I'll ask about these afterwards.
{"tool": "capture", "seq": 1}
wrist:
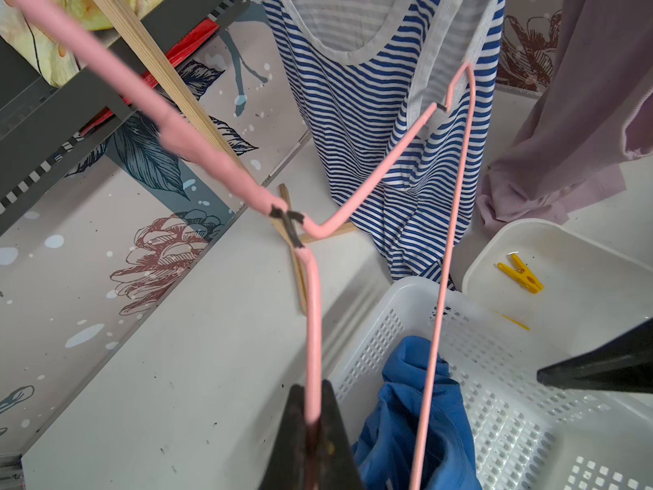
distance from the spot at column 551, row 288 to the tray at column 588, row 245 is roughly 0.07 m
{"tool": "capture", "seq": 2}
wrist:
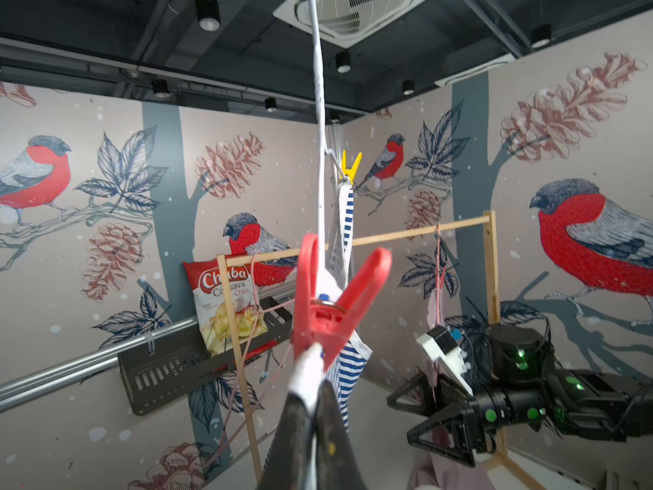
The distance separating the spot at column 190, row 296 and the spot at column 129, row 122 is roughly 0.43 m.
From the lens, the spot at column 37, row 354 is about 0.50 m away.
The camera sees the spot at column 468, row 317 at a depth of 0.87 m.
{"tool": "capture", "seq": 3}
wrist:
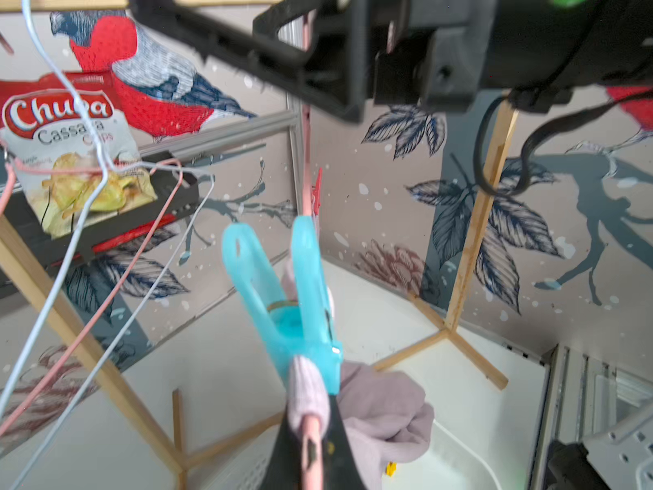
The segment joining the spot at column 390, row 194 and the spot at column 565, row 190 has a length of 0.34 m.
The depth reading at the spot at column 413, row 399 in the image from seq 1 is 0.32 m.
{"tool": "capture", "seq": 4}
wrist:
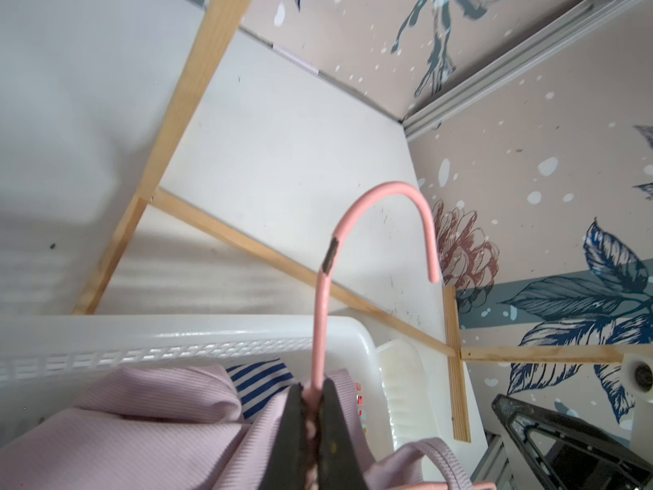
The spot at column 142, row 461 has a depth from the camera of 0.12 m.
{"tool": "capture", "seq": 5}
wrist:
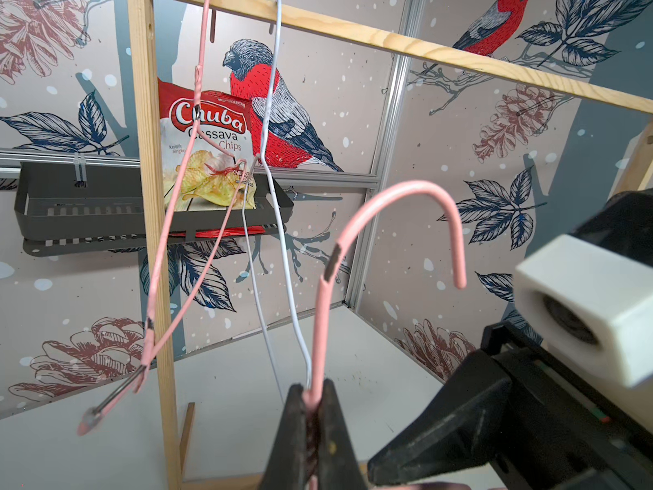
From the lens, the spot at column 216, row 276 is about 0.69 m away.
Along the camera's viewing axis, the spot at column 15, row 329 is 0.45 m out.
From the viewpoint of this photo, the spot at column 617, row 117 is 0.52 m away.
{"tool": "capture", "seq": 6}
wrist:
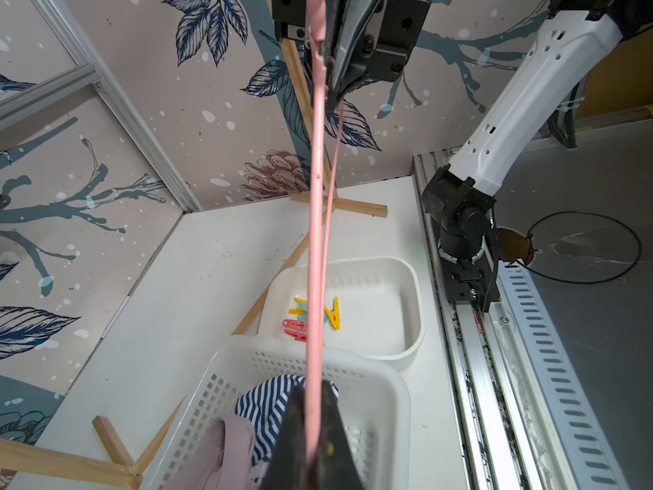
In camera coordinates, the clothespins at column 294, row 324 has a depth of 0.47 m.
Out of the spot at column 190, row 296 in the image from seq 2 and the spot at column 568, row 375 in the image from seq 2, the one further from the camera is the spot at column 190, row 296 in the image from seq 2.
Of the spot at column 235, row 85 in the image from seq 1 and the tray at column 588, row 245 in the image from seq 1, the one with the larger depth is the spot at column 235, row 85 in the image from seq 1.
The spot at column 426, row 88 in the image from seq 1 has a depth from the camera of 0.23 m.
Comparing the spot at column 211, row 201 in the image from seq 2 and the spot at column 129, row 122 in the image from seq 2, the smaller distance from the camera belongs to the spot at column 129, row 122 in the image from seq 2.
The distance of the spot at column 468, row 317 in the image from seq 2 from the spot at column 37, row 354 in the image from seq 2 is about 1.06 m.
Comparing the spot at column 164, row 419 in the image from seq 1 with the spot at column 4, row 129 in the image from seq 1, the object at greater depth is the spot at column 164, row 419 in the image from seq 1.
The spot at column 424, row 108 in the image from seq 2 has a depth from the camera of 0.84 m.
